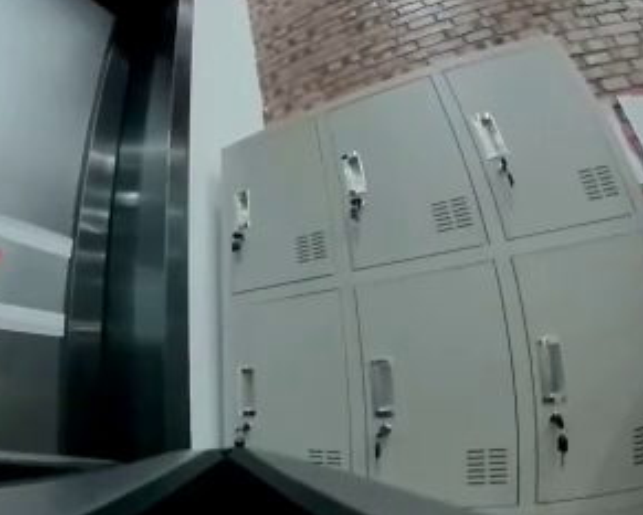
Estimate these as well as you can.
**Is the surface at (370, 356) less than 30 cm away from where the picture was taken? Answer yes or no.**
No

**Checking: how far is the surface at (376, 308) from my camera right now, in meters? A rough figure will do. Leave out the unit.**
0.64

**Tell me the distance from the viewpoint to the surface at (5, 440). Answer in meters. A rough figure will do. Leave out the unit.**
0.38

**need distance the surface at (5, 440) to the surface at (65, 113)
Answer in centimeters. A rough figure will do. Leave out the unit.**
80

